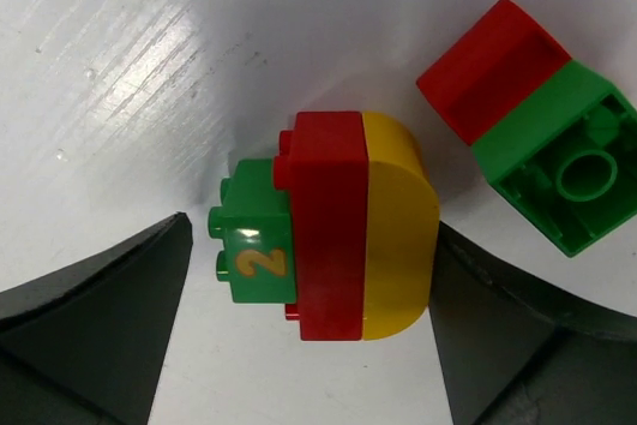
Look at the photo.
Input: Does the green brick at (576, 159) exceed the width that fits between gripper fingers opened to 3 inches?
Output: no
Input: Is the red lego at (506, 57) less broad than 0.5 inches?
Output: no
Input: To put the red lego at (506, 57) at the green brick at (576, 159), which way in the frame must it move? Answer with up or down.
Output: down
